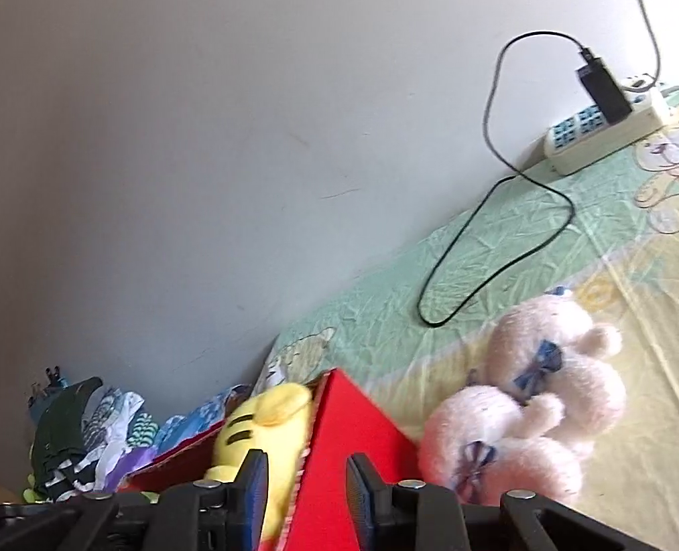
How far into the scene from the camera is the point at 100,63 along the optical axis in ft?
2.14

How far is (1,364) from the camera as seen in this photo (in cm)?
110.3

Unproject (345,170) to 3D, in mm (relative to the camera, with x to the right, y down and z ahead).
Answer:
(9, -148, 693)

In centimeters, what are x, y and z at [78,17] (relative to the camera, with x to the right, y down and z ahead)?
(-38.4, -40.9, 61.4)

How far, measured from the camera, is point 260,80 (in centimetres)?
64.2

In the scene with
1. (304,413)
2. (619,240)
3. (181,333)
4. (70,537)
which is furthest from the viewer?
(181,333)

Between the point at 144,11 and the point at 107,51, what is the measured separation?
9.0 centimetres

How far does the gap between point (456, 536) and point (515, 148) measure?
63.7 cm

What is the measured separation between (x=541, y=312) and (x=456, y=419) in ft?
0.30

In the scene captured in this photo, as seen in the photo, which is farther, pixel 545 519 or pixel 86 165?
pixel 86 165

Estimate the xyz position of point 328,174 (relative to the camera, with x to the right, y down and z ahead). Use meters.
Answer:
(-0.014, -0.144, 0.701)

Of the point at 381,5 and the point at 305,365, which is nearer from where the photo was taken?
the point at 381,5

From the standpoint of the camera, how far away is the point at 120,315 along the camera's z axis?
36.11 inches

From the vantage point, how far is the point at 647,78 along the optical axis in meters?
0.52

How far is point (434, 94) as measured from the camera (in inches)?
24.21

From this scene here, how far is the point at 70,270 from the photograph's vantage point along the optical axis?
882 mm

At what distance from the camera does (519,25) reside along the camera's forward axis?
544mm

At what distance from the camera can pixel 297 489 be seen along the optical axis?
9.33 inches

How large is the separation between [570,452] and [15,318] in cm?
115.9

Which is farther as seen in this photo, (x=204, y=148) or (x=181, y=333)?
(x=181, y=333)

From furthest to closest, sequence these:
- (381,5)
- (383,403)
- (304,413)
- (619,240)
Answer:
(381,5), (383,403), (619,240), (304,413)

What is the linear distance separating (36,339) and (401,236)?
0.87 m

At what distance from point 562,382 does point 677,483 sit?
95 millimetres
